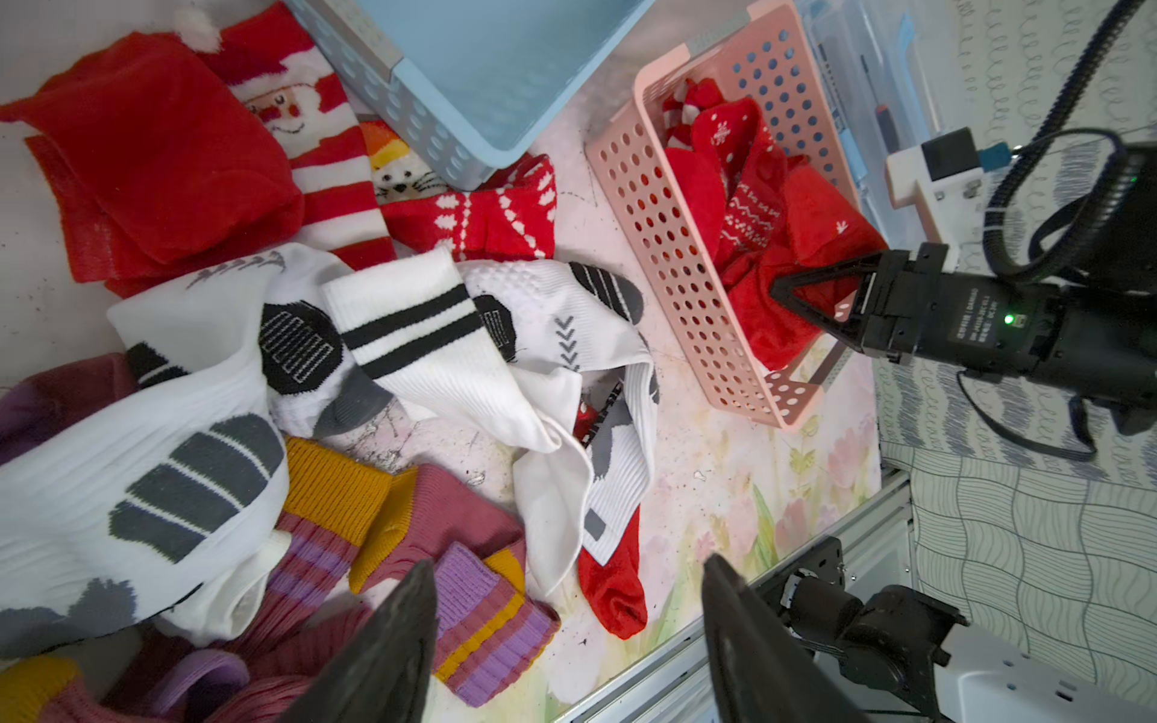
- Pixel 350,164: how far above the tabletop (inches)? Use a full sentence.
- Measured up from the tabletop, pixel 350,164 is at 1.2 inches.
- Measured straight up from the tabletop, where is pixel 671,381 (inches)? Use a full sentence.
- Measured up from the tabletop, pixel 671,381 is at 0.0 inches.
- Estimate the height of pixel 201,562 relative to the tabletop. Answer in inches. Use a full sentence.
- Pixel 201,562 is 2.8 inches above the tabletop.
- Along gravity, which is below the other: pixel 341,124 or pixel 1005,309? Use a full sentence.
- The one that's lower is pixel 341,124.
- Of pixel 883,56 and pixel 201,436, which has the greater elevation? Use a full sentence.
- The one that's higher is pixel 883,56.
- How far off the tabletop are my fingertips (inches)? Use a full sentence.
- To bring its tips level with the tabletop, the hand must descend 8.3 inches.
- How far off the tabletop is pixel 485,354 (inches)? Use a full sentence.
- Measured up from the tabletop, pixel 485,354 is at 2.9 inches.
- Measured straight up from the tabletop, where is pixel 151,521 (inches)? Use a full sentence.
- Measured up from the tabletop, pixel 151,521 is at 3.4 inches.
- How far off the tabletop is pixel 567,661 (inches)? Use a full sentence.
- Measured up from the tabletop, pixel 567,661 is at 0.0 inches.
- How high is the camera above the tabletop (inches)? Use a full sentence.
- The lens's height over the tabletop is 11.6 inches.
